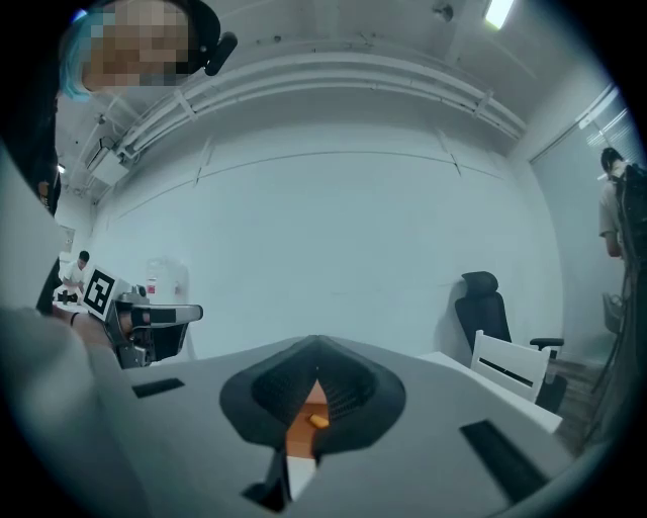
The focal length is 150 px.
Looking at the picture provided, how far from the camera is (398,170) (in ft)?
3.46

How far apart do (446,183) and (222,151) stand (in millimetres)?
2177

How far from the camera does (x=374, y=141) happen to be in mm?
1139

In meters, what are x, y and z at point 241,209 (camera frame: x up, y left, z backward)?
(0.390, 0.623, -1.060)

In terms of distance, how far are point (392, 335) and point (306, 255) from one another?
0.74 m

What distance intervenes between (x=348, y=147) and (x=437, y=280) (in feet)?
4.13

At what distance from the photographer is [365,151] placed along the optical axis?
110.3 cm

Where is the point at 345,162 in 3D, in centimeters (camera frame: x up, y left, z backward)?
(78.5, -18.4, -108.9)

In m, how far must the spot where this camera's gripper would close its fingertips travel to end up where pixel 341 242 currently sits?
0.89

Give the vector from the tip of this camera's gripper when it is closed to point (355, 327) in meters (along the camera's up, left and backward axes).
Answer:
(-0.351, -0.208, -0.765)

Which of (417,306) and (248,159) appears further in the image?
(248,159)

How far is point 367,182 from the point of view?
1.04 meters

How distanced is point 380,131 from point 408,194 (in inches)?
30.78

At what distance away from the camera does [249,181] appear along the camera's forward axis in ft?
3.63

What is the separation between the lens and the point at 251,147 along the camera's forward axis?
3.943 ft

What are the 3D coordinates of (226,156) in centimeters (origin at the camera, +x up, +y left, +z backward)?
(104.5, 95.3, -120.5)

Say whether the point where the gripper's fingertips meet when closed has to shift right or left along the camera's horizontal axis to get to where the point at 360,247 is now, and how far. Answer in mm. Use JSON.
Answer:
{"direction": "right", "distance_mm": 252}

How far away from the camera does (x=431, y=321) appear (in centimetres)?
84.7

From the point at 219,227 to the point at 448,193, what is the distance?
1.88 m

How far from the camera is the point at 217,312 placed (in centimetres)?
93.4

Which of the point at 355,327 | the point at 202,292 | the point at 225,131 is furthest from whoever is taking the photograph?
the point at 225,131

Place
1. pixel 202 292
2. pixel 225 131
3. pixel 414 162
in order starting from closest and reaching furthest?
pixel 202 292 < pixel 414 162 < pixel 225 131

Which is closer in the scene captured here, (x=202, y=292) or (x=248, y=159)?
(x=202, y=292)

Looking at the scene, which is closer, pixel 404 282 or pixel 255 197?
pixel 404 282

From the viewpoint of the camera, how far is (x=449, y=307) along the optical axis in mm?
853

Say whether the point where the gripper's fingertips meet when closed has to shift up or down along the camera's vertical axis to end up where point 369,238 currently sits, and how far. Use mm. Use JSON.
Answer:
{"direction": "up", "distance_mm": 200}

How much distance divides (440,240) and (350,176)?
0.82 m
